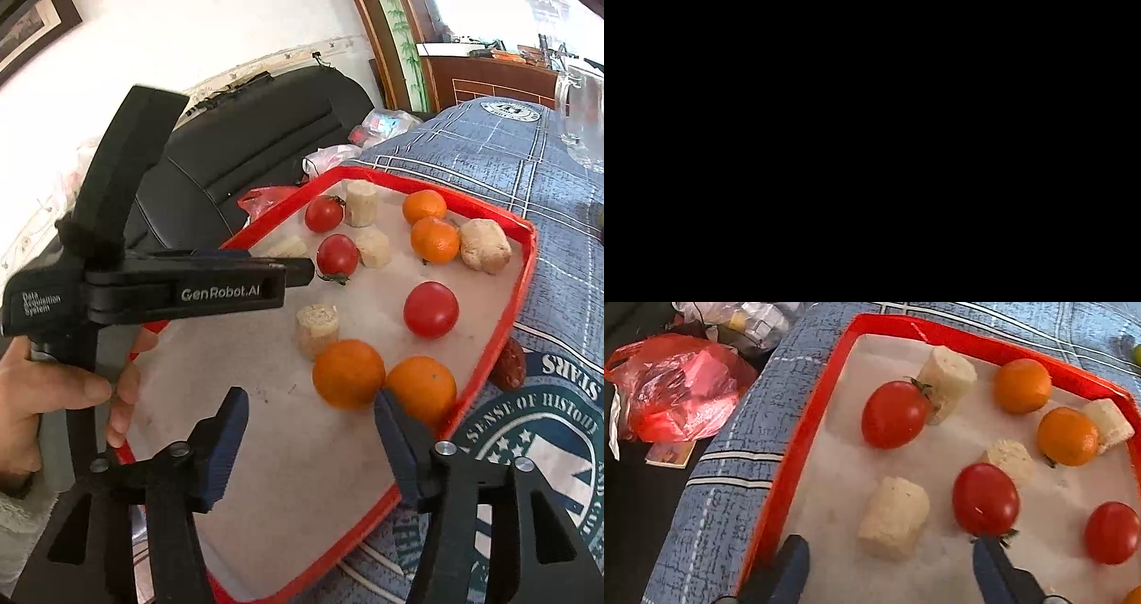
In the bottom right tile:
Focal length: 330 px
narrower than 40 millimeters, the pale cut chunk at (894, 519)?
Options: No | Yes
Yes
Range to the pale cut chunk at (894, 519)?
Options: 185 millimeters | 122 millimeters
122 millimeters
